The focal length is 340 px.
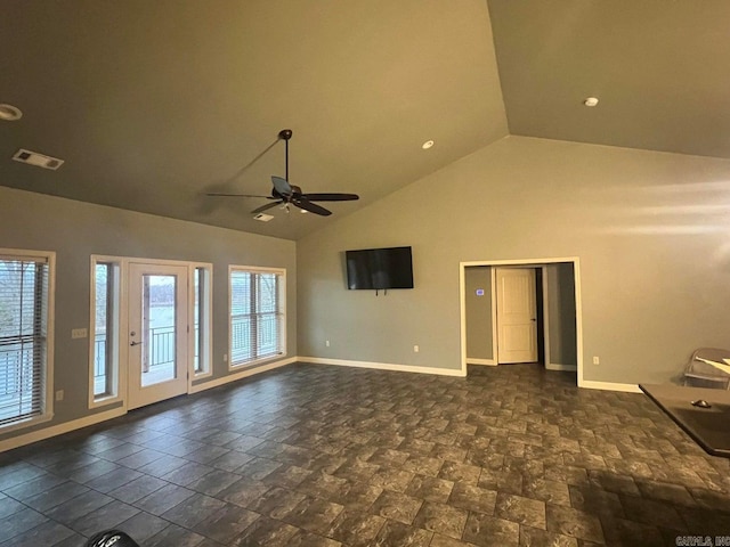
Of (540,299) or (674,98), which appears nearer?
(674,98)

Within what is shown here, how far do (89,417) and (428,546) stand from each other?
4.22 metres

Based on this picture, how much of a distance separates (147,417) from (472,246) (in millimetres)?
5505

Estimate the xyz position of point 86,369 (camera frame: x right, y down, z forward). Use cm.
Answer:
(-336, 116, 406)

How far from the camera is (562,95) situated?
4078mm

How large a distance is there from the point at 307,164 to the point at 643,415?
5.31 m

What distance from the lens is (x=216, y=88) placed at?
9.74 ft

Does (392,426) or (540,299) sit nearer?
(392,426)

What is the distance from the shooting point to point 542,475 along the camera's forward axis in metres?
2.83

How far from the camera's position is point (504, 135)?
18.7ft

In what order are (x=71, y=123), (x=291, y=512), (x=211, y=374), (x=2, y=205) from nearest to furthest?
(x=291, y=512)
(x=71, y=123)
(x=2, y=205)
(x=211, y=374)

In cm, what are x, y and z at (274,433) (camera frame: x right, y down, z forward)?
(-101, 178, 375)

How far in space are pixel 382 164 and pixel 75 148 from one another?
3755mm

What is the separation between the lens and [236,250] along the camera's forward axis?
20.3ft

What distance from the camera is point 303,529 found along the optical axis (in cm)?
224

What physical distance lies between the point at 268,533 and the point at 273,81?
3.58m

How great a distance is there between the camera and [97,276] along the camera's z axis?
4340 mm

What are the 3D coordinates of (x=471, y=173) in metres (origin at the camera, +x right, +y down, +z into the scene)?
(1.90, -1.78, 6.02)

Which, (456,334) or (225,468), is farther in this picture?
(456,334)

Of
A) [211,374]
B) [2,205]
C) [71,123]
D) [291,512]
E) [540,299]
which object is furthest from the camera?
[540,299]

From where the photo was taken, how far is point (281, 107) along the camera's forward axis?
135 inches

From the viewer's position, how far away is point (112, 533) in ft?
3.10

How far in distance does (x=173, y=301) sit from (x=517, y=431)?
504 centimetres
